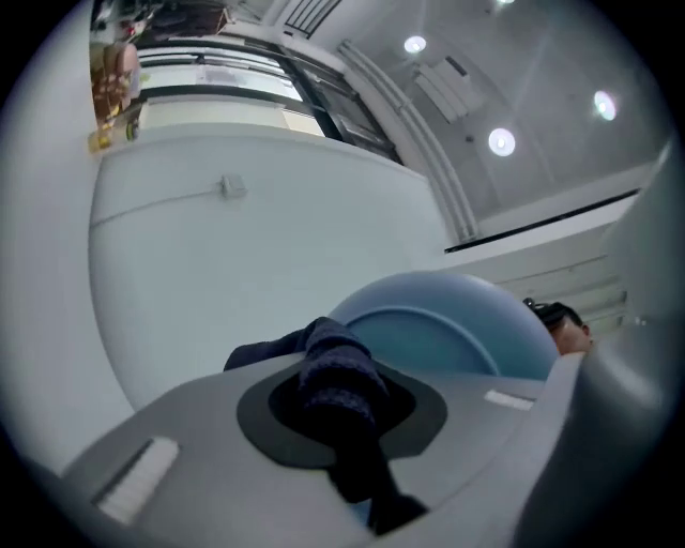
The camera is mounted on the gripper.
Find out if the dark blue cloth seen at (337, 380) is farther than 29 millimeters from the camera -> Yes
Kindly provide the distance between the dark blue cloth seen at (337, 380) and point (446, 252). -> 2702 millimeters
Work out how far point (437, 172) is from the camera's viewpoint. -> 2548 millimeters
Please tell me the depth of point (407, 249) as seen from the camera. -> 1278 millimeters
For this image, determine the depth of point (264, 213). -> 580 millimeters
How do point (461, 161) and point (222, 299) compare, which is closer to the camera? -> Point (222, 299)
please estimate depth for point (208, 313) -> 393 millimeters
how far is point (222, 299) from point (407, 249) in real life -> 1285 millimeters
